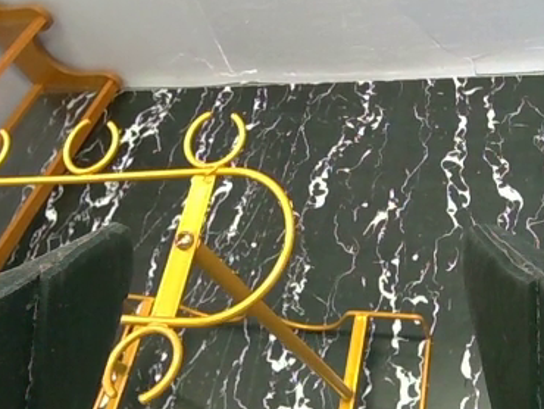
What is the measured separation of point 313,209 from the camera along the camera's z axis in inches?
26.51

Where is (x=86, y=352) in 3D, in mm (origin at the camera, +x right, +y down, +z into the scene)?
(-38, 30, 125)

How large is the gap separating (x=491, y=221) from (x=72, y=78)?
0.70 metres

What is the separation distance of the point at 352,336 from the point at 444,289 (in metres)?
0.11

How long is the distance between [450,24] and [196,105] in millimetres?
380

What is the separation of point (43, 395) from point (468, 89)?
66.9 cm

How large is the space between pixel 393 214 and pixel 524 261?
528mm

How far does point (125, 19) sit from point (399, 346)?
0.59m

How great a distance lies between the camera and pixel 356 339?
1.705ft

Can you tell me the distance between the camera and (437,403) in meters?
0.51

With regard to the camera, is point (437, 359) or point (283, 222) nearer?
point (437, 359)

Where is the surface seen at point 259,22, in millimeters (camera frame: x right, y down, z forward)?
(-16, -243, 765)

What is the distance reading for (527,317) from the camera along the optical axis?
104 millimetres

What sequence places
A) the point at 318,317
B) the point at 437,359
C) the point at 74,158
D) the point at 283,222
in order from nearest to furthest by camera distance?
the point at 437,359, the point at 318,317, the point at 283,222, the point at 74,158

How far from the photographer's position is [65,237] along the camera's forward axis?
2.610 ft

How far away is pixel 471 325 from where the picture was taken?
53.3 centimetres

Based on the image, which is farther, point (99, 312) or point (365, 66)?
point (365, 66)

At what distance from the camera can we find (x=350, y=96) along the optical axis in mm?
753

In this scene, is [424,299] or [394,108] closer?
[424,299]

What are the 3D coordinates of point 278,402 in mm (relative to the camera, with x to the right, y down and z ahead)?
(8, 188, 564)

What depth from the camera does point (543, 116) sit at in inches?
24.64

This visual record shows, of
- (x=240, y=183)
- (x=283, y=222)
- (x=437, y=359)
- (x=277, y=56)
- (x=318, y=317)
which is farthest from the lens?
(x=277, y=56)

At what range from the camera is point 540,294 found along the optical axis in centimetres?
9.8
